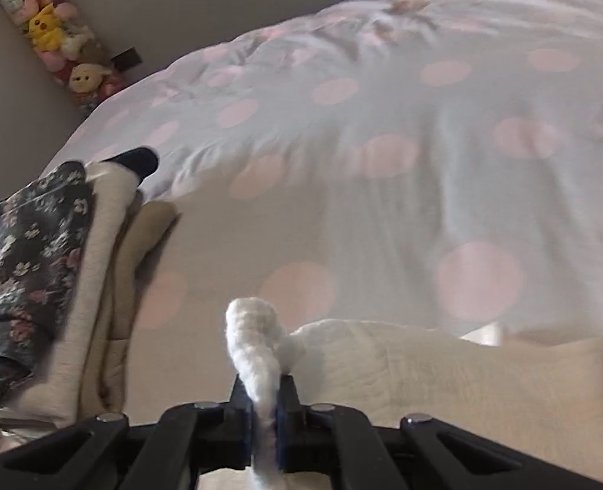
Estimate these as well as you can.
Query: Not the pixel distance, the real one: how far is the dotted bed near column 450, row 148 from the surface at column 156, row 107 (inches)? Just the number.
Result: 23.8
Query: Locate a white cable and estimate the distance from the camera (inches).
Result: not in frame
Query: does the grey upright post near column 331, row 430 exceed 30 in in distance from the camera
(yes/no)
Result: no grey upright post visible
